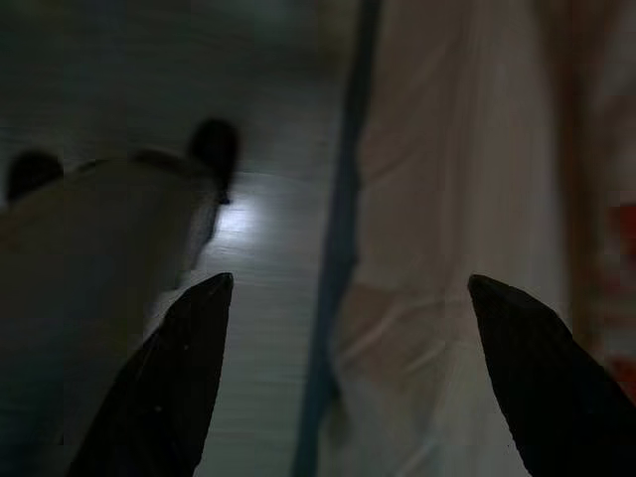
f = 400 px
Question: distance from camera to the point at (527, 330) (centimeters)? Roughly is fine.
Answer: 8 cm

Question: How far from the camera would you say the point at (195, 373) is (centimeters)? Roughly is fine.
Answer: 8 cm

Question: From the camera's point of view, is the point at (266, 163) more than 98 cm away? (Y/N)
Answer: N

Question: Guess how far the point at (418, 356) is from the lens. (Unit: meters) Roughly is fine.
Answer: 0.27 m

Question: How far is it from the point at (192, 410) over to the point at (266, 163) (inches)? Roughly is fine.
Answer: 20 in

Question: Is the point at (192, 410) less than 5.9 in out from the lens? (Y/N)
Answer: Y

